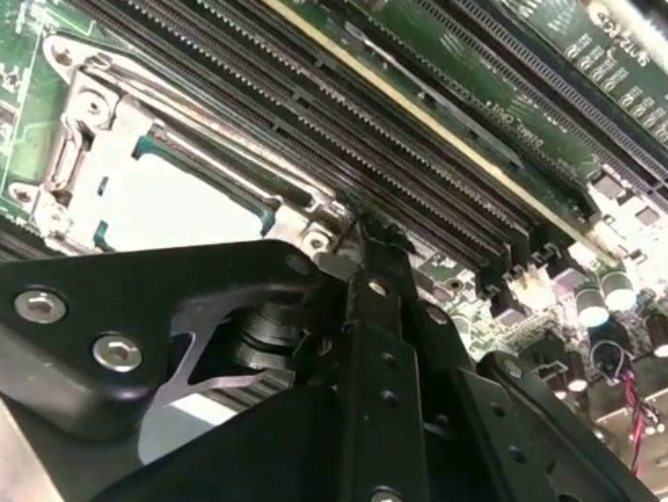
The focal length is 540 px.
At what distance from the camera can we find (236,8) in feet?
0.40

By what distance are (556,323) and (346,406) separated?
0.12m

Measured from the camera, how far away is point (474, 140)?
13.0 centimetres

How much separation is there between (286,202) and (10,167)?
0.09 m

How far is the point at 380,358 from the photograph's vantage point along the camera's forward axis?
89 millimetres

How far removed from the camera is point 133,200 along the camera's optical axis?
156mm

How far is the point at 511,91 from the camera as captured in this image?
12.6cm

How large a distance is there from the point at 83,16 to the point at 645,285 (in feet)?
0.55

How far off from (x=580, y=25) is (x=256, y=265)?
3.31 inches

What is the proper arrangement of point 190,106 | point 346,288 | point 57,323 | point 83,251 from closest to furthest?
1. point 57,323
2. point 346,288
3. point 190,106
4. point 83,251

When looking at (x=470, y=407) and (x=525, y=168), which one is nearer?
(x=470, y=407)

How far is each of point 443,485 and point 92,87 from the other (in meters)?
0.12

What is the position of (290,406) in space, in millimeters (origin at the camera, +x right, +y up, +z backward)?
(-6, -23, -79)

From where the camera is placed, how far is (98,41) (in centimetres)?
13.4

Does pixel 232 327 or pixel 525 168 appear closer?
pixel 232 327

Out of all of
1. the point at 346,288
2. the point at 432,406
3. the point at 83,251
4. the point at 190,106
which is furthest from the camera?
the point at 83,251

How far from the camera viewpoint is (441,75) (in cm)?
12.6

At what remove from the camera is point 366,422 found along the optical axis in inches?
2.87

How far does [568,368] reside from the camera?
0.569ft

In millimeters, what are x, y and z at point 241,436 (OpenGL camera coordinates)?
(-12, -25, -70)

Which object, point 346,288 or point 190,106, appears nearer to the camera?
point 346,288

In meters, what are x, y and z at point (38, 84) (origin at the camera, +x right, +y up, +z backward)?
(-0.079, 0.044, -0.145)

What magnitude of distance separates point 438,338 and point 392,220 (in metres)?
0.05
